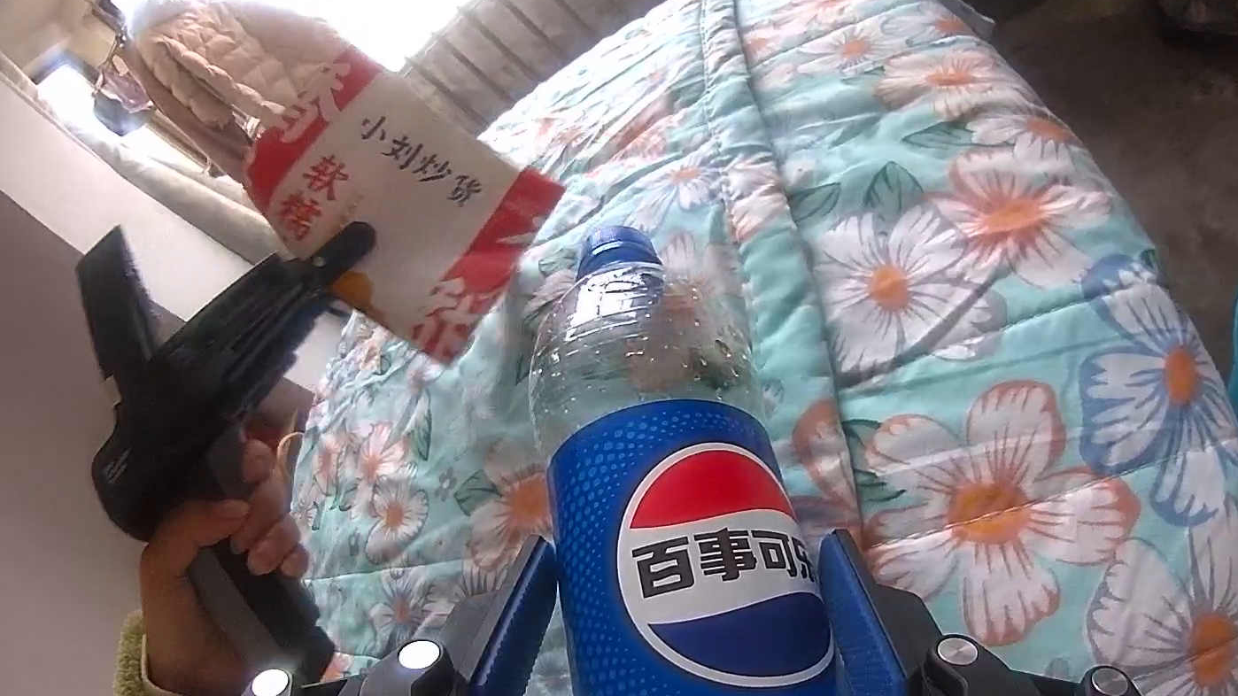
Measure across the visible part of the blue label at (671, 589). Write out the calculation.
Real span: about 4.9 cm
Opposite edges: (564, 615), (811, 557)
Span in the image = sqrt((811 - 564)^2 + (615 - 557)^2) = 254 px
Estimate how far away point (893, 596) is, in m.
0.088
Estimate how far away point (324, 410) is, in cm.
41.4
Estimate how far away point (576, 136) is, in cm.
33.0
